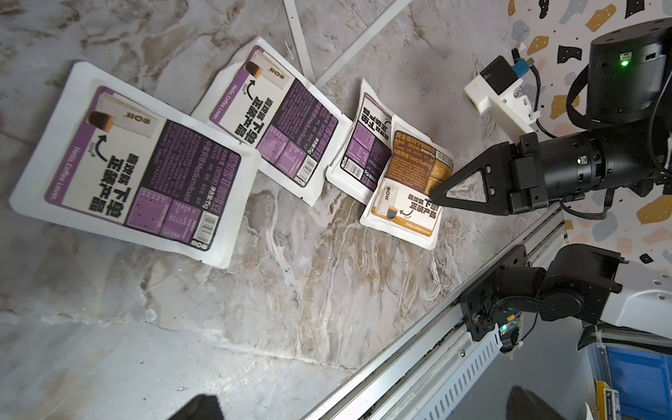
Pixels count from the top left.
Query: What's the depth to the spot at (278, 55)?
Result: approx. 288 millimeters
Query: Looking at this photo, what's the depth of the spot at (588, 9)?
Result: approx. 517 millimeters
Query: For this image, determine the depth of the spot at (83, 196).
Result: approx. 207 millimeters
